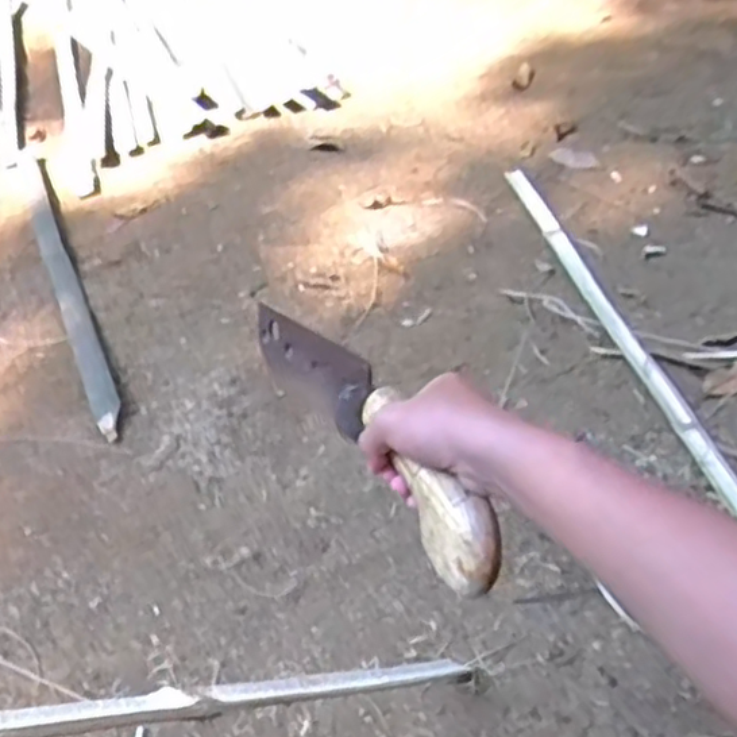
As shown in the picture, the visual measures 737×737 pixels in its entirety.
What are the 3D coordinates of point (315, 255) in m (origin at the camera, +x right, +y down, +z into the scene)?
(-0.090, -0.189, 1.472)

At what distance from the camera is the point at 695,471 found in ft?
3.29

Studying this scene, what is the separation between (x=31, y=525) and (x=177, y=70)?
1434 mm

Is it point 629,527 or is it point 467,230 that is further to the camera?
point 467,230

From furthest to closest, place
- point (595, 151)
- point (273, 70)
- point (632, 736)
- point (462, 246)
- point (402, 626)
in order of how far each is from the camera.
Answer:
point (273, 70)
point (595, 151)
point (462, 246)
point (402, 626)
point (632, 736)

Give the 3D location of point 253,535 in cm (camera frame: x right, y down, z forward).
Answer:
(-13.6, 19.7, 99.7)

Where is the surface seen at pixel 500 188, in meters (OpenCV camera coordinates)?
(0.240, -0.325, 1.585)

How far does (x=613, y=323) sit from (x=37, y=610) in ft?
2.84

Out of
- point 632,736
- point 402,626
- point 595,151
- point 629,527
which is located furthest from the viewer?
point 595,151

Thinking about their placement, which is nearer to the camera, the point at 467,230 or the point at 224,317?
the point at 224,317

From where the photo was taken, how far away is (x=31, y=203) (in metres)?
1.69

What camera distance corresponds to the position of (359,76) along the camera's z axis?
2102 millimetres

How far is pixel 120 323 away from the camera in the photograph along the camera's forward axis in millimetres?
1326

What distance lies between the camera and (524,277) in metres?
1.37

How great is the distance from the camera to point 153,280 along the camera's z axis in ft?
4.59

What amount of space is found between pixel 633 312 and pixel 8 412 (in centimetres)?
91.2

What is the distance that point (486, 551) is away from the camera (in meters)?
0.51

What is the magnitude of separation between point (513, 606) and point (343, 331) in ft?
1.78

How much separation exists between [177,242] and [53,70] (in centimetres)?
105.8

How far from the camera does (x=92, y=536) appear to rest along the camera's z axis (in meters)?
1.01

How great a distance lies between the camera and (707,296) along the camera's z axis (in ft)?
4.39

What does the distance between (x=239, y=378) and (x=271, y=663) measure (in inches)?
17.99

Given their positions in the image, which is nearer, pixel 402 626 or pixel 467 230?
pixel 402 626
